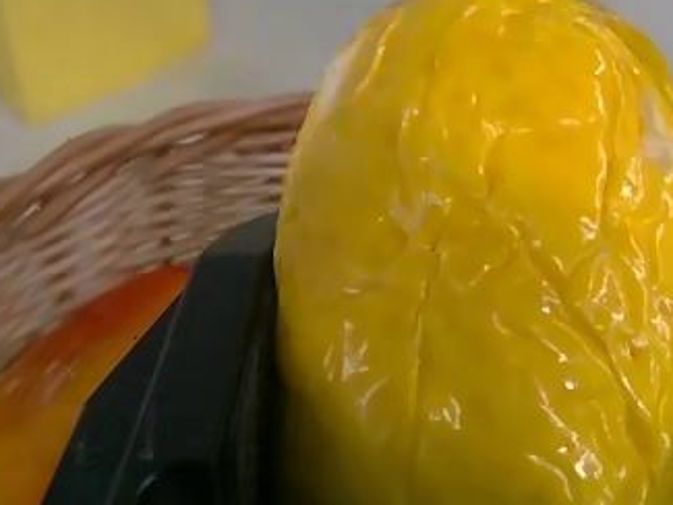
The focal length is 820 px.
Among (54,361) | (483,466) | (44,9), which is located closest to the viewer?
(483,466)

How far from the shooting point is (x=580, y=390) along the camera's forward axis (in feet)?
0.21

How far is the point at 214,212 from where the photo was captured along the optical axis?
0.27 metres

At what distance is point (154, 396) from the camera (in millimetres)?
64

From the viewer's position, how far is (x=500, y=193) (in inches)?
2.62

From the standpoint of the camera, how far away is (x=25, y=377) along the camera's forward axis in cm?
21.4

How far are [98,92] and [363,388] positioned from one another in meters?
0.37

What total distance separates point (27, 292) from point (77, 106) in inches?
7.57

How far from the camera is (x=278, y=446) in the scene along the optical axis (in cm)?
7.3

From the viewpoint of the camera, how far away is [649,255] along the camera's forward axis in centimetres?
6.7

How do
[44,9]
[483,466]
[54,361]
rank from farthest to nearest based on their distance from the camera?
[44,9], [54,361], [483,466]

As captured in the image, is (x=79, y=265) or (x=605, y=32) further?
(x=79, y=265)

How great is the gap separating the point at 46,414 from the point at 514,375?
169mm

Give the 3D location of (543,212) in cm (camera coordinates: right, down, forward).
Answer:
(1.7, -0.3, 6.6)

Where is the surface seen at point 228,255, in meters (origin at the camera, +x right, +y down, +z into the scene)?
(-0.010, 0.000, 0.080)

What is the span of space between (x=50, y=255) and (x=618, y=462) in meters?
0.20

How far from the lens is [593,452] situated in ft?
0.20

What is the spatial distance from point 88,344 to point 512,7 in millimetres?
171

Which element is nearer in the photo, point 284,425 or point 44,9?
point 284,425

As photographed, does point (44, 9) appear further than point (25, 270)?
Yes

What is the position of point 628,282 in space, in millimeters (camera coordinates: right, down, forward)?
(24, 3, 66)

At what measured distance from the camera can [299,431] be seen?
0.233ft
